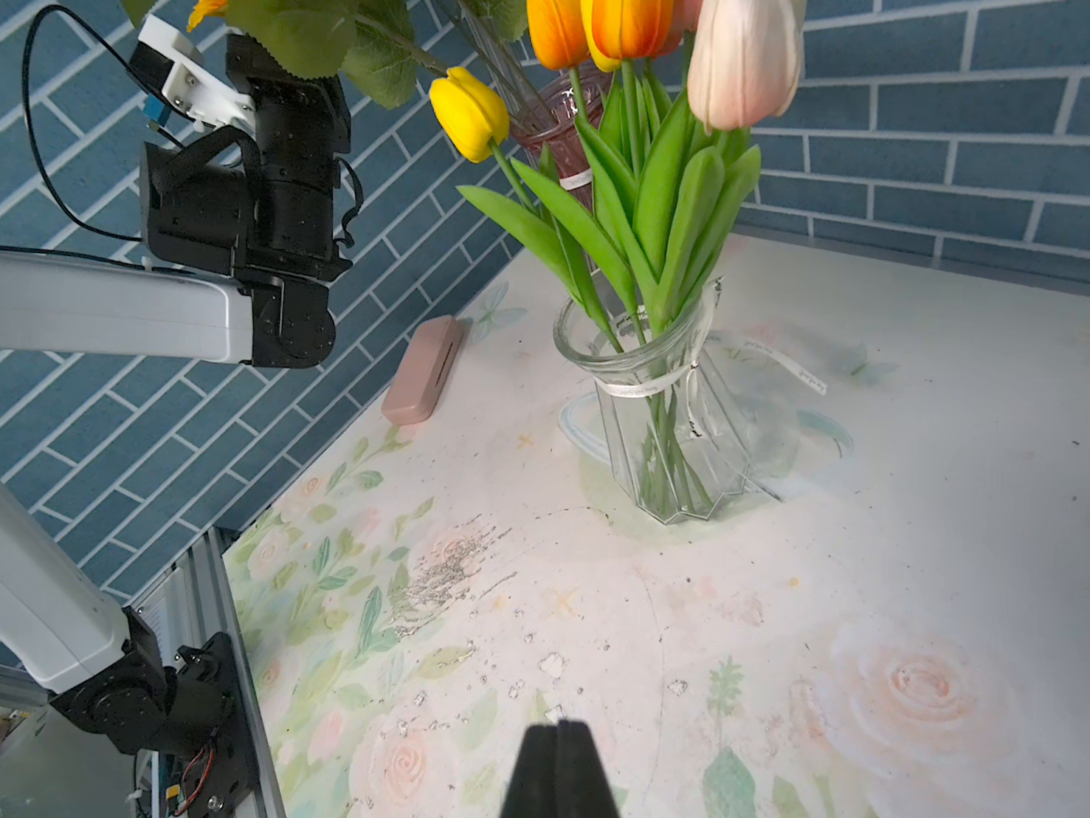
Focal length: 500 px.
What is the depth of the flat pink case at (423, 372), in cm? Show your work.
Physical span ≈ 16.2 cm
Endpoints: (399, 425), (450, 316)
Span in pixels = √((450 - 399)² + (425 - 316)²) = 120 px
Distance from the camera = focal length × physical span / span in pixels = 500 × 16.2 / 120 = 67.5 cm
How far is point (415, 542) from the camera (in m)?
0.538
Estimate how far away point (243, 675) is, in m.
0.545
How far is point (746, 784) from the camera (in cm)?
30.5
